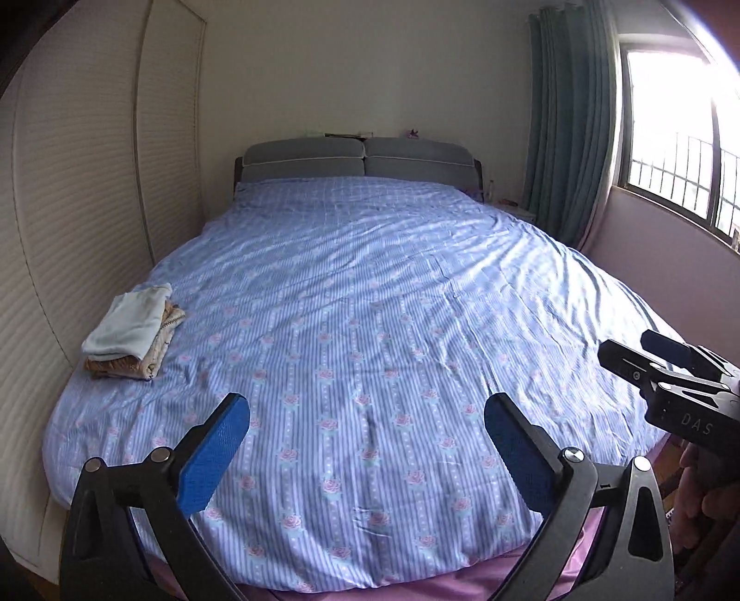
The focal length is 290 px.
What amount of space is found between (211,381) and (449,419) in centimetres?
36.7

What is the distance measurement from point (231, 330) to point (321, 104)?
2142 mm

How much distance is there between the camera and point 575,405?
1.234ft

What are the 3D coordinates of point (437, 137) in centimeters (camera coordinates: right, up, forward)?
(59.9, 149.5, 202.0)

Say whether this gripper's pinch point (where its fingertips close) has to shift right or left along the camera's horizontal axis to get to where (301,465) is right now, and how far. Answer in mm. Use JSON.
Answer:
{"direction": "left", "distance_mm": 80}

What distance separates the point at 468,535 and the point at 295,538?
20.7 cm

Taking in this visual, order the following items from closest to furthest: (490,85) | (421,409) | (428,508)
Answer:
(428,508) → (421,409) → (490,85)

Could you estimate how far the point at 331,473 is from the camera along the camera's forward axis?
0.31m

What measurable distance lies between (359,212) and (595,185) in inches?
65.28

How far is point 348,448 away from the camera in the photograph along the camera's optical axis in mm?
335

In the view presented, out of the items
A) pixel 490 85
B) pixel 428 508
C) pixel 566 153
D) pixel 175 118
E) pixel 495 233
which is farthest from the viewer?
pixel 490 85

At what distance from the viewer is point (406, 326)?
1.746ft

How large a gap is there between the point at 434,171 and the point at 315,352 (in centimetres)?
189.9

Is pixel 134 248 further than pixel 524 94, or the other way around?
pixel 524 94

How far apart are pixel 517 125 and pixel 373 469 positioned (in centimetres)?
289.3

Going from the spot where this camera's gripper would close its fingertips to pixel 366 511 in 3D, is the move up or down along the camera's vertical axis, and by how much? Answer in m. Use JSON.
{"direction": "down", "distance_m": 0.197}

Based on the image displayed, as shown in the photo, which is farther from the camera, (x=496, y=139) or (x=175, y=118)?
(x=496, y=139)

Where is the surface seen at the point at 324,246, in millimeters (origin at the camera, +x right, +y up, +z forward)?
(-125, 202, 832)

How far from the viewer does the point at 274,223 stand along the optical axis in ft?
3.49

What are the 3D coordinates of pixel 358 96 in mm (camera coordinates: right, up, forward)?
(-66, 1745, 1789)

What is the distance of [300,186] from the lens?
156.4 centimetres

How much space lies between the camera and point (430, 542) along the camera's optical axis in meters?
0.25

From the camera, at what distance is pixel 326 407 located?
38.1 cm

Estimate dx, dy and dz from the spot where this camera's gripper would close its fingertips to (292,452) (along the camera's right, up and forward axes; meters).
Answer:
(-0.092, -0.140, 0.189)

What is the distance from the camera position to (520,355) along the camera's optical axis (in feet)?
1.56

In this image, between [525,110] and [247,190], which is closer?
[247,190]

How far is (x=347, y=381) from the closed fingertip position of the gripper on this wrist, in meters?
0.30
